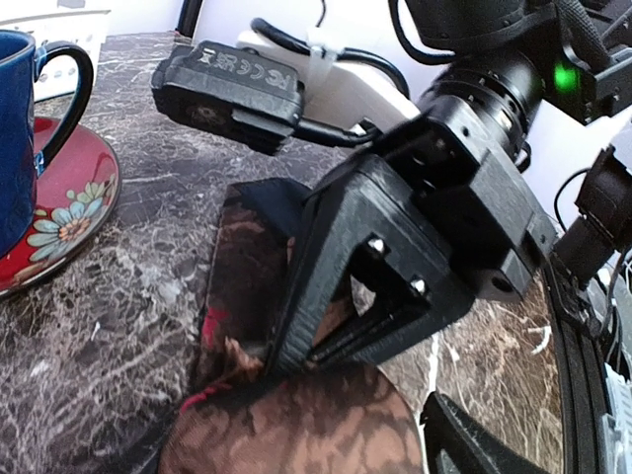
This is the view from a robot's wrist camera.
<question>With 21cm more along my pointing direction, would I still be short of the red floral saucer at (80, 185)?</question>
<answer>no</answer>
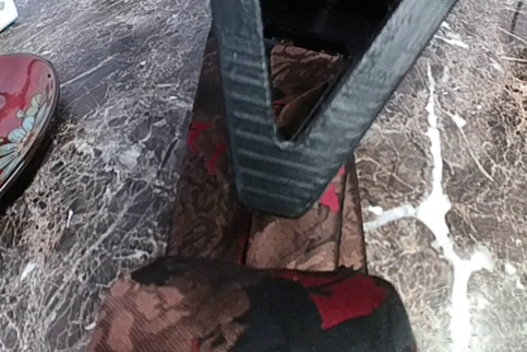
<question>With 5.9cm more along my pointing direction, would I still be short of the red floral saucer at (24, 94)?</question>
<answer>yes</answer>
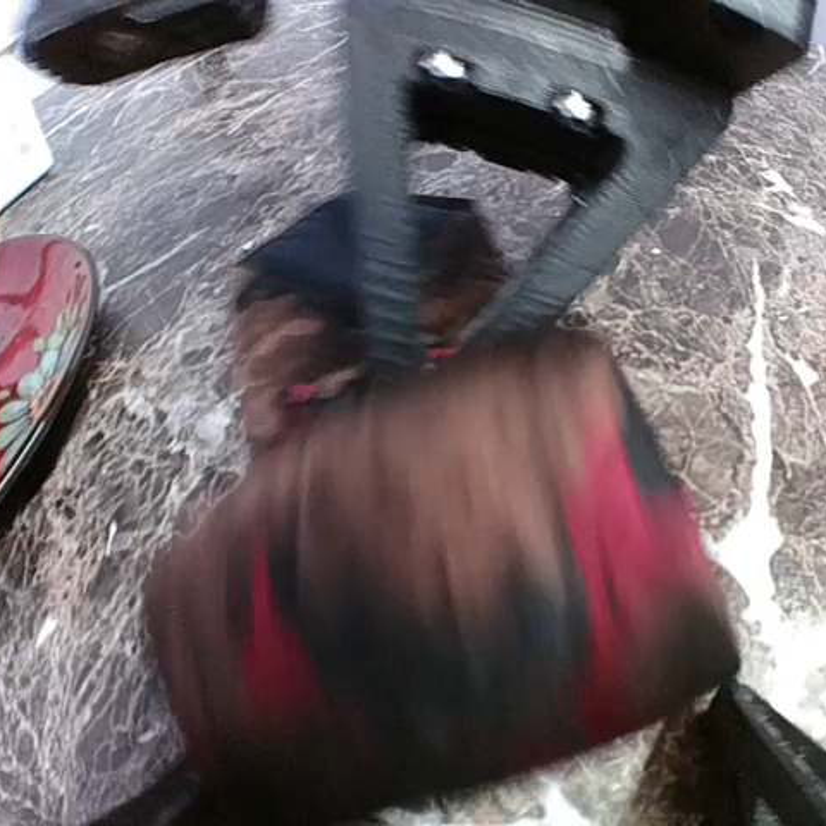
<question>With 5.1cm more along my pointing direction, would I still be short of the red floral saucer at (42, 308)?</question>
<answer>yes</answer>
